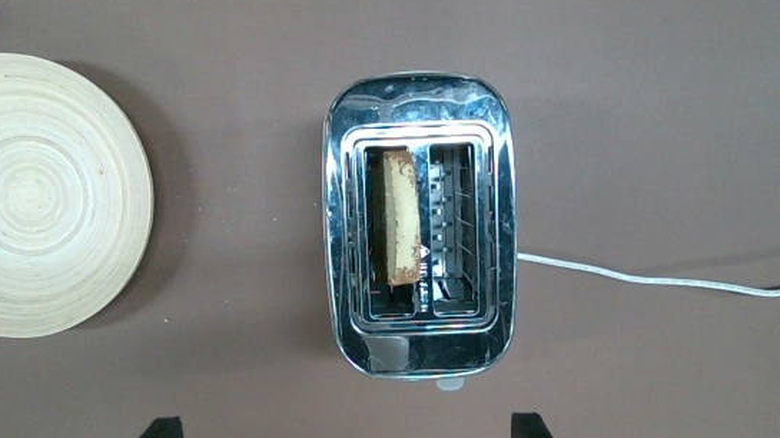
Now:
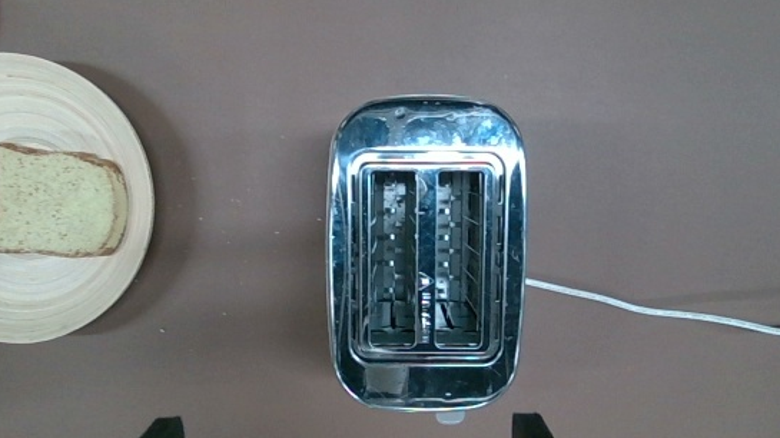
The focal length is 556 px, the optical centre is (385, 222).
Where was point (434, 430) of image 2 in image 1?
[435, 399]
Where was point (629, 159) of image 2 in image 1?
[614, 132]
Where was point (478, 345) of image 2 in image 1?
[476, 312]
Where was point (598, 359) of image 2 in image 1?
[594, 329]
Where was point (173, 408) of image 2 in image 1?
[178, 398]
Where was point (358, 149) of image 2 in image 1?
[350, 127]
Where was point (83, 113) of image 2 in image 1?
[80, 110]
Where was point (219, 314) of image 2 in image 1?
[222, 301]
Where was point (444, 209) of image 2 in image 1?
[436, 185]
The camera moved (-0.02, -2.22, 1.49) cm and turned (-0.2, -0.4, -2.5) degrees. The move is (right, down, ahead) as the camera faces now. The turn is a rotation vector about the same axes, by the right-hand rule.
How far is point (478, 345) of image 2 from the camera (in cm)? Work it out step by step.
In image 1: (476, 312)
Lens distortion: small
Without the rotation = (476, 312) rotated by (0.2, 0.4, 2.5) degrees = (476, 314)
Disparity in y = 314 - 345 = -31 px
Pixels from centre = 314 - 222 = 92 px
Depth = (focal length · move down - pixels from centre · move ahead) / disparity = (556 · (-2.22) - 92 · 1.49) / (-31) = (-1234.32 - 137.08) / (-31) = -1371.4 / (-31) = 44.2 cm
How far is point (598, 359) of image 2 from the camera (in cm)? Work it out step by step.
In image 1: (594, 329)
Lens distortion: small
Without the rotation = (594, 329) rotated by (0.2, 0.4, 2.5) degrees = (593, 336)
Disparity in y = 336 - 359 = -23 px
Pixels from centre = 336 - 222 = 114 px
Depth = (focal length · move down - pixels from centre · move ahead) / disparity = (556 · (-2.22) - 114 · 1.49) / (-23) = (-1234.32 - 169.86) / (-23) = -1404.18 / (-23) = 61.1 cm
